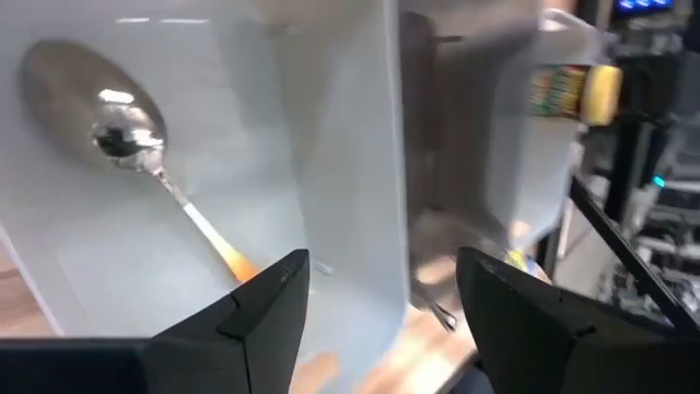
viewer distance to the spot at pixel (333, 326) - 20.6cm.
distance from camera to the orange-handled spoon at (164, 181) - 16.0cm.
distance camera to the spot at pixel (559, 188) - 37.2cm.
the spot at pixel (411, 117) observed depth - 29.2cm.
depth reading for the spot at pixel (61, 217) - 13.8cm.
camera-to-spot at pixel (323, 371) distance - 28.3cm.
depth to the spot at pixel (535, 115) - 33.5cm.
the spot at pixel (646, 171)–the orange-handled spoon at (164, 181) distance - 109.0cm.
